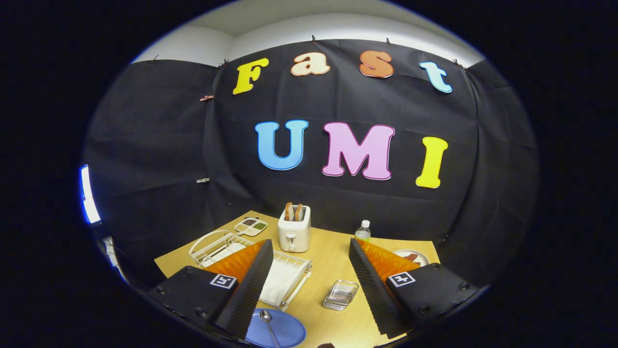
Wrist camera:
<question>Give the pixel coordinates of the white toaster.</question>
<answer>column 294, row 229</answer>
<question>I'd like to know the distance between the spot at pixel column 246, row 160 and the spot at pixel column 330, row 102. Give it in inches. Digits only.</question>
<answer>25.9</answer>
<question>What's the distance from my viewpoint to the divided snack tray @ column 250, row 225 in inches? Digits only.</question>
<answer>29.9</answer>
<question>At which pixel can you see a white plate, and how far away, in inches?</question>
<answer>column 423, row 257, 18.8 inches</answer>
<question>Which is farther from the spot the photo was taken from, the spot at pixel column 329, row 262 or the spot at pixel column 432, row 171?</question>
<answer>spot at pixel column 432, row 171</answer>
